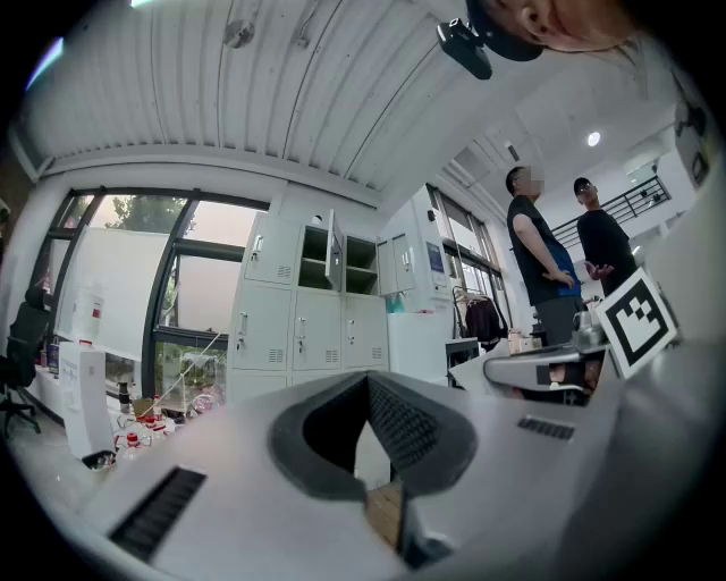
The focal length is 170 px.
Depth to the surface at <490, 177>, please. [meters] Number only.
3.48
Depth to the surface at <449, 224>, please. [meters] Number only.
3.62
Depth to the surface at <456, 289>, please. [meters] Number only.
2.47
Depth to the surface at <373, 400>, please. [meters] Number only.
0.10
